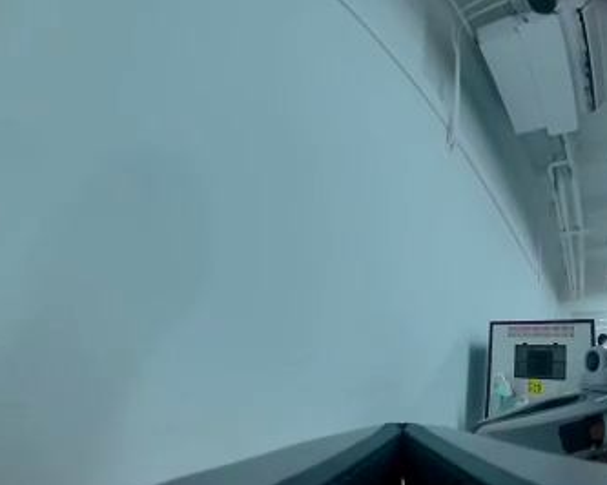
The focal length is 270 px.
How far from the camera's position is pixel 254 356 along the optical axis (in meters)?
0.486

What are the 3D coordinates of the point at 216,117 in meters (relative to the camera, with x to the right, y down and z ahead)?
(-0.174, -0.237, 0.538)

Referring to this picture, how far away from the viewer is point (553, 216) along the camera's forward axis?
3076 mm

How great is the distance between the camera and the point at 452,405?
838 millimetres

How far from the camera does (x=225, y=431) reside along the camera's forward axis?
1.369 ft

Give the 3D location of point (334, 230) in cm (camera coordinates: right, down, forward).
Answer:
(7.2, -2.9, 66.5)

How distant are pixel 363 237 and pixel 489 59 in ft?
5.570

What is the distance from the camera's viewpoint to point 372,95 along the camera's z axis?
868 millimetres

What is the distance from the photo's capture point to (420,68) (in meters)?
1.156

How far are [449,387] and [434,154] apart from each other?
3.228 feet

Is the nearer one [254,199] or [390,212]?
[254,199]

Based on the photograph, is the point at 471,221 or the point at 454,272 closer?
the point at 454,272

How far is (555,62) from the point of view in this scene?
3.810 feet

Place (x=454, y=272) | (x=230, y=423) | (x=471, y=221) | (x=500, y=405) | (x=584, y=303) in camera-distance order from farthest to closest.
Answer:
(x=584, y=303), (x=471, y=221), (x=454, y=272), (x=500, y=405), (x=230, y=423)

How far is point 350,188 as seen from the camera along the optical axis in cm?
72.4

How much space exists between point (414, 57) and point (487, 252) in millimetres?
1108

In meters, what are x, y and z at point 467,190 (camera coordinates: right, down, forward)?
(0.834, -0.304, 1.274)

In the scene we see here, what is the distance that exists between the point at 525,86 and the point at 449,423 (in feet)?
7.124

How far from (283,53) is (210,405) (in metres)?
0.771

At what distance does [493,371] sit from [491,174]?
1443 millimetres

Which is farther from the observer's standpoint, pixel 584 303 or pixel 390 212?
pixel 584 303

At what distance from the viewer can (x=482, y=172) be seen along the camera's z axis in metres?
1.491

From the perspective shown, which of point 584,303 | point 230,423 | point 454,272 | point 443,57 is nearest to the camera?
point 230,423
